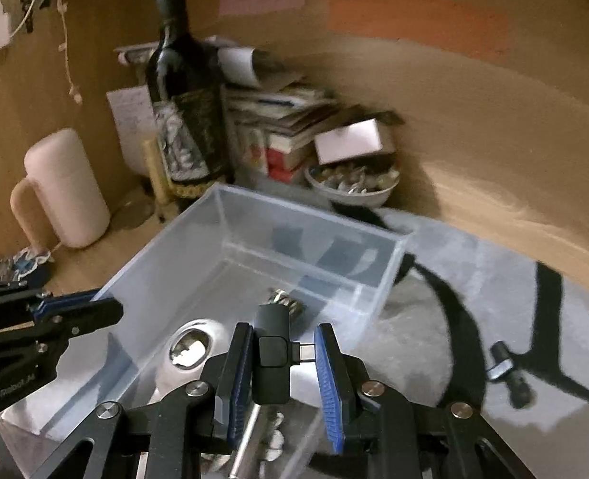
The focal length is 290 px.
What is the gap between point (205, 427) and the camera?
61 millimetres

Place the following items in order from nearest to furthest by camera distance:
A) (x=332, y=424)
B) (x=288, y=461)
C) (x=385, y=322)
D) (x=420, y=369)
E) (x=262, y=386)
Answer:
(x=332, y=424), (x=262, y=386), (x=288, y=461), (x=420, y=369), (x=385, y=322)

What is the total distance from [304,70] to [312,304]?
300 millimetres

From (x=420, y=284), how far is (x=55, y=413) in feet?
1.127

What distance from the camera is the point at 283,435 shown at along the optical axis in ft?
0.530

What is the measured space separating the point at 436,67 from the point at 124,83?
415 mm

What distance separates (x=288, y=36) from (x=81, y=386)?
1.483ft

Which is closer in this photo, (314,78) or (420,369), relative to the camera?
(420,369)

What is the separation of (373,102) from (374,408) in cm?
34.5

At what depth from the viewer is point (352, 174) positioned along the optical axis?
0.309m

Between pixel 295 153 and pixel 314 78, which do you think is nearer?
pixel 295 153

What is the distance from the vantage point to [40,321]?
11.3 cm

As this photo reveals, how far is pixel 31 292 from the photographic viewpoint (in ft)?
0.429

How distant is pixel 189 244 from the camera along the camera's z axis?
232mm

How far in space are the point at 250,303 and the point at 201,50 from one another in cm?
24.2

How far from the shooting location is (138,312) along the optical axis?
0.637 ft

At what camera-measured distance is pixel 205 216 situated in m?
0.241

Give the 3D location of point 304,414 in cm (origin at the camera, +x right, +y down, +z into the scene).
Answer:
(0.8, 11.7, 17.3)

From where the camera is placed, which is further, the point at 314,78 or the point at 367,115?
the point at 314,78

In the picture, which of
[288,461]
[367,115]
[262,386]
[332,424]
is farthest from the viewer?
[367,115]

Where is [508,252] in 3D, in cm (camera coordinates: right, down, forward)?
(24.5, 1.0, 27.3)

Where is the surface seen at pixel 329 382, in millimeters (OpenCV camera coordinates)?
(11, 43, 82)

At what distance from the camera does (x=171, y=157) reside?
27.6 cm
